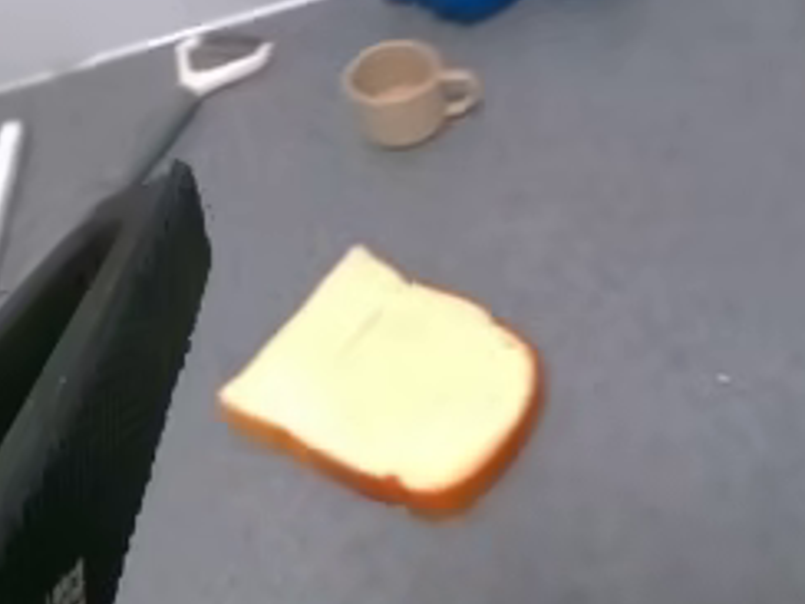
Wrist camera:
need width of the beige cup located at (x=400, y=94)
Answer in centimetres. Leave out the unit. 5.6
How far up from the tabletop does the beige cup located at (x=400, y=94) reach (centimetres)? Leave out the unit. 3.8
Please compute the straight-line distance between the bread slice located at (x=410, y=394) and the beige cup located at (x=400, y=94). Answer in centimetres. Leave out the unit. 21.1
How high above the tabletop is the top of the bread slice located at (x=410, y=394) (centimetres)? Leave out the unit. 2.0
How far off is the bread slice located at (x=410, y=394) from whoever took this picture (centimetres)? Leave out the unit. 48.7
